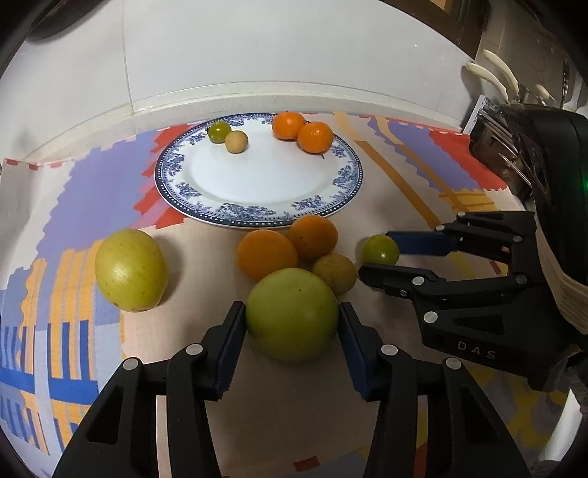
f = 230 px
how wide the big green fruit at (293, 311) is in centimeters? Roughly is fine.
The real-world width of the big green fruit at (293, 311) is close to 4cm.

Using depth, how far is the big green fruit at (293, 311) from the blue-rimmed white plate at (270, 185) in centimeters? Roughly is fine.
The actual distance between the big green fruit at (293, 311) and the blue-rimmed white plate at (270, 185) is close to 14cm.

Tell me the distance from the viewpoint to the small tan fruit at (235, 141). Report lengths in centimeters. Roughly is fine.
The small tan fruit at (235, 141) appears at a camera distance of 22cm.

